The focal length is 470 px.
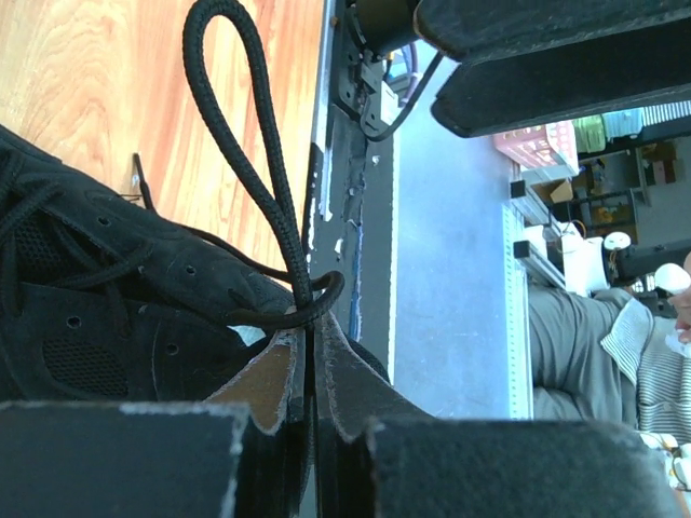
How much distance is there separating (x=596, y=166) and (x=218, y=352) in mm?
4248

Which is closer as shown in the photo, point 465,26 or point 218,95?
point 465,26

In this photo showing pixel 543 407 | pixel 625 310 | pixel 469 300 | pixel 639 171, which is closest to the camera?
pixel 469 300

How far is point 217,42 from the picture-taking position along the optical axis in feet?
1.017

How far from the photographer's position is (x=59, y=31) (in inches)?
8.78

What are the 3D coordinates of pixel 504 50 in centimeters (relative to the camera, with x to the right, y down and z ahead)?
(2.7, -3.5, 8.1)

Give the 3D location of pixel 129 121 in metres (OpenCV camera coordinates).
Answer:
(-0.119, -0.076, 0.249)

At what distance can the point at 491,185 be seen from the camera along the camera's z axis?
74.9 cm

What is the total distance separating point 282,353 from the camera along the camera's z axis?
0.102 meters

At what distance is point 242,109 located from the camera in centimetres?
32.1

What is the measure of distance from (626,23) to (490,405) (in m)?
0.612

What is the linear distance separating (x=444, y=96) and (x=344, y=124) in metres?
0.322

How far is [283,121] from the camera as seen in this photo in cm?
35.7

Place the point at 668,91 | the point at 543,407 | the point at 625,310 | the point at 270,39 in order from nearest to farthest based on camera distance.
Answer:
the point at 668,91 < the point at 270,39 < the point at 543,407 < the point at 625,310

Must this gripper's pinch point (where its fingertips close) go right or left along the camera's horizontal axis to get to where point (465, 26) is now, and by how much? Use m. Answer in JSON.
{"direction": "right", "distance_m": 0.032}

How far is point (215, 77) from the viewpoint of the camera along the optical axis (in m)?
0.305

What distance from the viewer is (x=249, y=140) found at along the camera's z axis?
1.064 ft

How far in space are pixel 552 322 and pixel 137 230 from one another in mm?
862

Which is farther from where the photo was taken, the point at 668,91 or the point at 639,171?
the point at 639,171

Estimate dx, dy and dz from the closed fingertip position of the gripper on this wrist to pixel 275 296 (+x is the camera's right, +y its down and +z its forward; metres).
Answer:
(-0.016, -0.004, 0.034)

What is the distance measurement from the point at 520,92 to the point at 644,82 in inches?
1.03

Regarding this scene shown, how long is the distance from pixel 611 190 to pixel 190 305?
409.1 centimetres

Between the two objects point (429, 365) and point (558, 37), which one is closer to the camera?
point (558, 37)

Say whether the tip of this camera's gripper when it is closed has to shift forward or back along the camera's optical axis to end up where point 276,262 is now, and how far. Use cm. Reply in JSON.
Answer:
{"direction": "forward", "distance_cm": 18.2}

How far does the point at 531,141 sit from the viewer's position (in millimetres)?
758

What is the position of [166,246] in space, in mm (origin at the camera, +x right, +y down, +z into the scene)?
(-58, -4, 148)

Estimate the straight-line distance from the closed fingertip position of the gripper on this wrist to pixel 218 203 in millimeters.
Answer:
169
